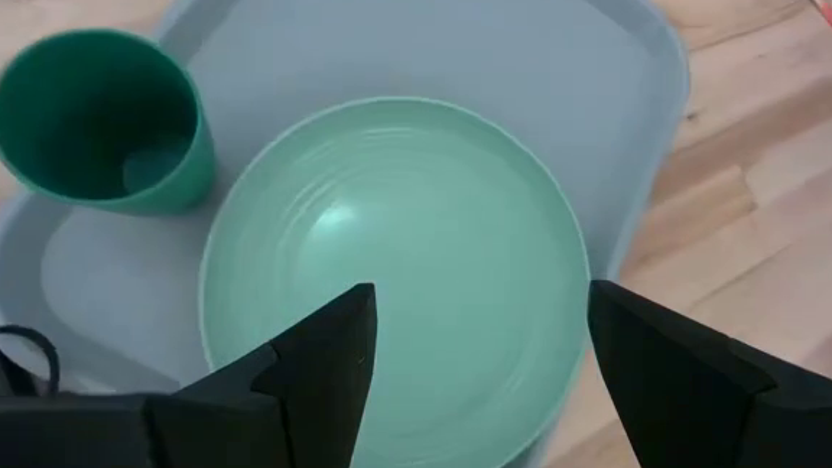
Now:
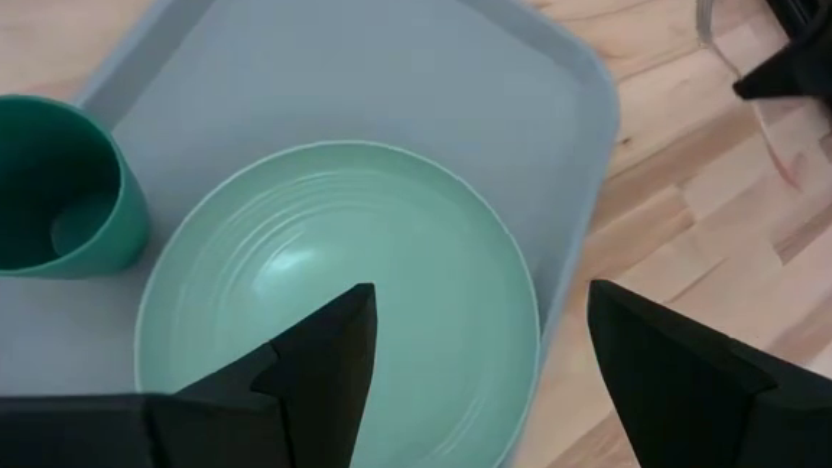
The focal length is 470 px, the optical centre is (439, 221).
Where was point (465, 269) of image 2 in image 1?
[517, 236]
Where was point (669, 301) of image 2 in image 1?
[724, 285]
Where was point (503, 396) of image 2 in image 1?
[547, 365]
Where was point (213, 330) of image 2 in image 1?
[270, 275]
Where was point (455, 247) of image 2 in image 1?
[509, 213]
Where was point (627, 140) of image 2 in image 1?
[694, 116]
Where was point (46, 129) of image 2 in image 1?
[128, 66]
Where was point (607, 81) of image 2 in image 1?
[679, 51]
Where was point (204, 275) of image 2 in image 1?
[264, 221]
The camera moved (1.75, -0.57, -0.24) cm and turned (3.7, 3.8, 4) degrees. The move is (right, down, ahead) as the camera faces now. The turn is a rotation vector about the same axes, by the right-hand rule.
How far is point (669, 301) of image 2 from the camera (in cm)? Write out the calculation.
Match in image 1: (724, 285)
Lens distortion: small
Corrected for the turn = (724, 285) rotated by (-3.7, -3.8, -4) degrees = (690, 295)
Parallax in x = 690 - 669 = 21 px
Pixels from centre = 690 - 439 = 251 px
Depth = (focal length * move right - pixels from centre * move ahead) / parallax = (470 * 1.75 - 251 * (-0.24)) / 21 = (822.5 - (-60.24)) / 21 = 882.74 / 21 = 42.0 cm
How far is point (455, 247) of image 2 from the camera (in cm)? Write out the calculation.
Match in image 1: (509, 213)
Lens distortion: small
Corrected for the turn = (509, 213) rotated by (-3.7, -3.8, -4) degrees = (478, 240)
Parallax in x = 478 - 455 = 23 px
Pixels from centre = 478 - 439 = 39 px
Depth = (focal length * move right - pixels from centre * move ahead) / parallax = (470 * 1.75 - 39 * (-0.24)) / 23 = (822.5 - (-9.36)) / 23 = 831.86 / 23 = 36.2 cm
